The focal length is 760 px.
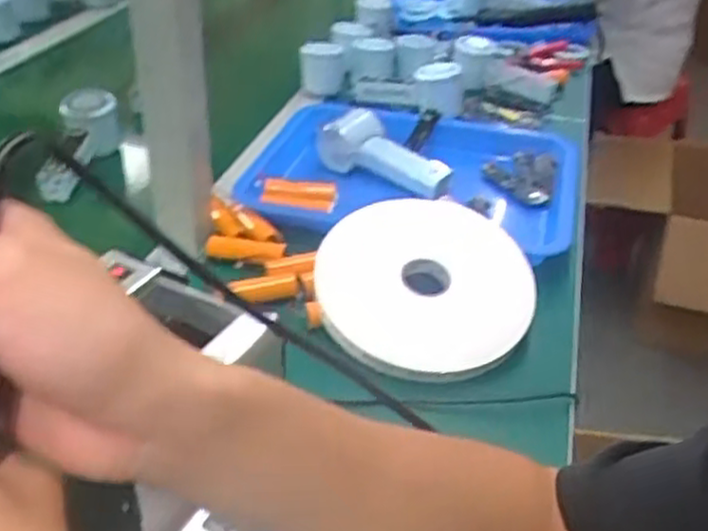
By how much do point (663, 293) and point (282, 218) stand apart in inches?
43.65

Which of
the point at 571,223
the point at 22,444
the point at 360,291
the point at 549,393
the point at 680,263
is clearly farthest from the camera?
the point at 680,263

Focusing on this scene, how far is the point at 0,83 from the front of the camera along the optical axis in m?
1.026

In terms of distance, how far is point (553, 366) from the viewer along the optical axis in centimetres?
58.9

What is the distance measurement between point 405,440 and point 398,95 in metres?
0.688

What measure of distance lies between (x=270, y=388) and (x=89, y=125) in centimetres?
65.3

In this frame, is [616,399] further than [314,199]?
Yes

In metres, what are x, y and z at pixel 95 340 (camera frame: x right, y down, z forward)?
(-0.083, 0.024, 0.244)

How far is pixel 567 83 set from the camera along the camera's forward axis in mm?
1085

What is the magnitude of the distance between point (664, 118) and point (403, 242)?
4.988 ft

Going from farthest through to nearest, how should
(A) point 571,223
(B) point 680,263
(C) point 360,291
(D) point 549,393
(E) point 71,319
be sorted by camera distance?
(B) point 680,263 > (A) point 571,223 > (C) point 360,291 > (D) point 549,393 > (E) point 71,319

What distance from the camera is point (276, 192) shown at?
0.753 meters

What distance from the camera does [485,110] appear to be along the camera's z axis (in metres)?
1.002

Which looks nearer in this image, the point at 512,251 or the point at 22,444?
the point at 22,444

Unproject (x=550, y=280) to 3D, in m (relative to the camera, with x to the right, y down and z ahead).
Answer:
(0.172, 0.013, 0.659)

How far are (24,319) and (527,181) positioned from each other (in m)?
0.698

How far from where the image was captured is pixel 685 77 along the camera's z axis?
1.902 m

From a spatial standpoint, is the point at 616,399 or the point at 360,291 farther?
the point at 616,399

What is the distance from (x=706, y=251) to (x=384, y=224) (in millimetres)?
1095

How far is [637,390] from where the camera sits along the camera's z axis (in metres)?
1.600

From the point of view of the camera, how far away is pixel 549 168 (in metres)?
0.884

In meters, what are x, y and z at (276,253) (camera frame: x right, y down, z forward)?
(-0.070, -0.011, 0.690)

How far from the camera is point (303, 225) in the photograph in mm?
728
